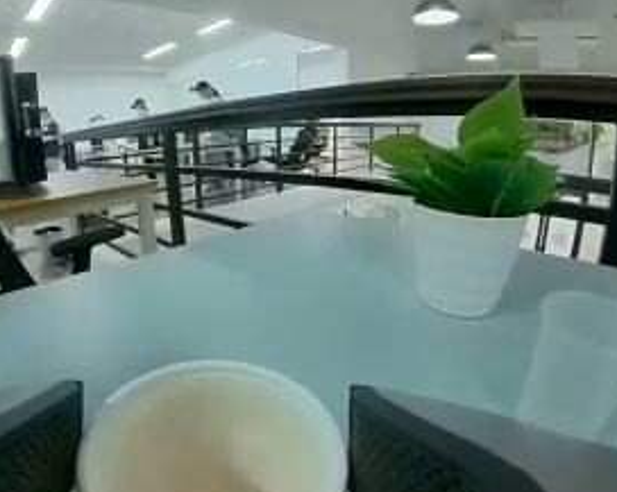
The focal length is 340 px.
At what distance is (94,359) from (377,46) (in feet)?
21.866

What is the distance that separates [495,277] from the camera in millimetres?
313

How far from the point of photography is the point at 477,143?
0.276 meters

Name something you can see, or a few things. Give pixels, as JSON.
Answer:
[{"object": "paper cup", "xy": [207, 484]}, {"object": "clear cup", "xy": [581, 359]}]

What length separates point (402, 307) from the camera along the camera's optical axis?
1.174ft

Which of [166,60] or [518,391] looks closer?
[518,391]

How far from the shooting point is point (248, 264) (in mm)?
456

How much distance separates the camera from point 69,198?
910mm

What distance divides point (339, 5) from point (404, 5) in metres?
1.356

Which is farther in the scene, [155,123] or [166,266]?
[155,123]

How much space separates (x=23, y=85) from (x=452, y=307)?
1.555m

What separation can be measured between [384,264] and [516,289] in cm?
16.2

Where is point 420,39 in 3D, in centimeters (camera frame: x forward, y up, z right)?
(608.4, 385.0, 231.8)

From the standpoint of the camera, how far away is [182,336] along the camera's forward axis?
0.937ft

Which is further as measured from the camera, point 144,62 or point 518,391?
point 144,62

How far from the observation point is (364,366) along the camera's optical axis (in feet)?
0.880

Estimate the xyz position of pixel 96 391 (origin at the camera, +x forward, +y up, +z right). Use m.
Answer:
(0.206, -0.109, -0.145)

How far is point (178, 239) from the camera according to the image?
1.407 meters
